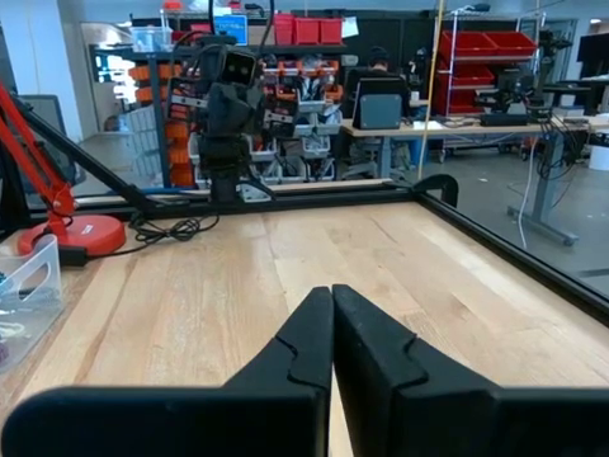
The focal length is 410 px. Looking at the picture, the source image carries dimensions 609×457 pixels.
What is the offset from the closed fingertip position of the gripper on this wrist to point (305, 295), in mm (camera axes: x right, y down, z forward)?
(-6, 57, 361)

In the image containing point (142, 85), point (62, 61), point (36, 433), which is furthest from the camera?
point (62, 61)

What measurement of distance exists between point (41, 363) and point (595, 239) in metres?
3.28

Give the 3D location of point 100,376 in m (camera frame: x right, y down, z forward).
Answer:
(-0.175, 0.127, 0.340)

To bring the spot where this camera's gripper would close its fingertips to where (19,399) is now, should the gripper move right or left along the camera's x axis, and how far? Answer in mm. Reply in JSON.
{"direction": "left", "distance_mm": 235}

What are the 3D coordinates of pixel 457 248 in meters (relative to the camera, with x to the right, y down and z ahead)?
(0.218, 0.028, 0.594)

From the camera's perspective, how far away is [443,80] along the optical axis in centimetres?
470.5

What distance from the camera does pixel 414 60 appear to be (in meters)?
4.75

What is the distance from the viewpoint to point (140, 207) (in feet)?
2.32

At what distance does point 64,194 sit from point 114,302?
0.737 ft

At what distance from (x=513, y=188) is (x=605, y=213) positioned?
0.81 m

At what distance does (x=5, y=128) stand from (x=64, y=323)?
260 millimetres

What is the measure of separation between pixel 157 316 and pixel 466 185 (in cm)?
406.1

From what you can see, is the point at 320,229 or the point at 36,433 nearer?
the point at 36,433

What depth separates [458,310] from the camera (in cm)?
43.9

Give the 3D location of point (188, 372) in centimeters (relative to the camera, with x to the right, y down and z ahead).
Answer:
(-10.0, 12.4, 34.6)

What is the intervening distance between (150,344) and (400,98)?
87.07 inches

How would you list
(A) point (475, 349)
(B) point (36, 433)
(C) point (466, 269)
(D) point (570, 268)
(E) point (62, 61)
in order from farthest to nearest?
(E) point (62, 61) → (D) point (570, 268) → (C) point (466, 269) → (A) point (475, 349) → (B) point (36, 433)

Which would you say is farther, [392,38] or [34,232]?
[392,38]

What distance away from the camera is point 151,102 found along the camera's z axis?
8.982 feet

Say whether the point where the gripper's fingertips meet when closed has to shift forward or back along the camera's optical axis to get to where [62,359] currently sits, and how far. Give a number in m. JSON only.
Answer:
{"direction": "forward", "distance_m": 0.251}

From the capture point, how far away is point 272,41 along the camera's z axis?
2.19 m

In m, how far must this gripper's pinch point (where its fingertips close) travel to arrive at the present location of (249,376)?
0.05

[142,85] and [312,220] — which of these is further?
[142,85]

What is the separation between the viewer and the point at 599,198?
3.63 metres

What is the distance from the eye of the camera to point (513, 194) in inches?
148.39

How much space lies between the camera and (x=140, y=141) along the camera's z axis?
110.07 inches
